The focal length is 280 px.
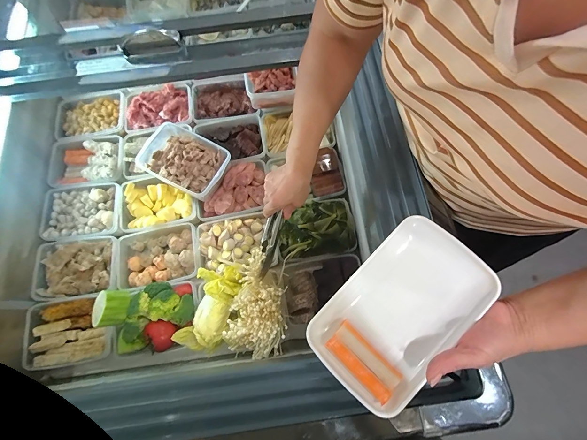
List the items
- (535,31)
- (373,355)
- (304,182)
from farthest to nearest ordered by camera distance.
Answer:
(304,182), (373,355), (535,31)

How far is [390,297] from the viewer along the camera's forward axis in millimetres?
339

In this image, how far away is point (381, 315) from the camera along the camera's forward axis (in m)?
0.335

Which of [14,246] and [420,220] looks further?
[14,246]

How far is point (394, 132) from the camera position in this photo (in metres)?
0.453

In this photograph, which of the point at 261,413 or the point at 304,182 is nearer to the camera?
the point at 261,413

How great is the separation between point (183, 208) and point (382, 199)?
1.464 ft

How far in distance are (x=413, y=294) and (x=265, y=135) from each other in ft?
1.743

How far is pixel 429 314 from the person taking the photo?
1.089 ft

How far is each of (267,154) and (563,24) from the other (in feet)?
1.918

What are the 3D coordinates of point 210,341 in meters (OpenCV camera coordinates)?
(-0.152, 0.222, 0.507)

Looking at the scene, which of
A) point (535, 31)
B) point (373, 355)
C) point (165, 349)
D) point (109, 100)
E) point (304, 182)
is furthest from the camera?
point (109, 100)

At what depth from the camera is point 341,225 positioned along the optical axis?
616 mm

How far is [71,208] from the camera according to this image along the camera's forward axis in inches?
26.36

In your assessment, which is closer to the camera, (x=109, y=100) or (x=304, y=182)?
(x=304, y=182)

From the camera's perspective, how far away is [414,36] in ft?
0.701

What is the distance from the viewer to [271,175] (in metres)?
0.498

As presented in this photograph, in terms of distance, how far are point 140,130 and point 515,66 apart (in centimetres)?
76.6

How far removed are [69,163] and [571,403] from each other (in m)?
1.872

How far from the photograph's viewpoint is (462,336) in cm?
30.4

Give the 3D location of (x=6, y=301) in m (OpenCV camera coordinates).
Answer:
(-0.561, 0.160, 0.542)

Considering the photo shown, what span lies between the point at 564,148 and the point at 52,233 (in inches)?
33.87

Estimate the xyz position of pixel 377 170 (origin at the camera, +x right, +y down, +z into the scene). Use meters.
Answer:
(0.145, -0.085, 0.479)
